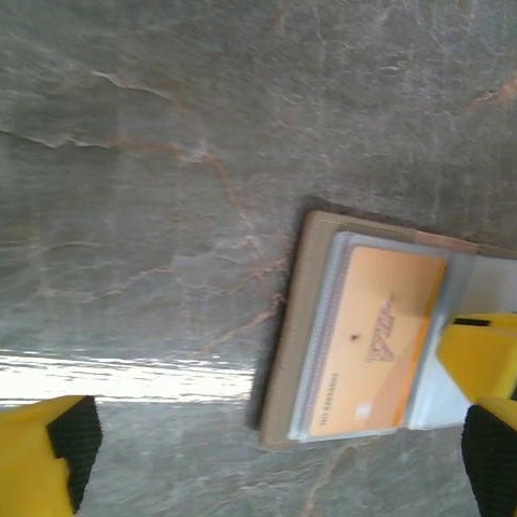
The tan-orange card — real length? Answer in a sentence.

I'd guess 0.086 meters.

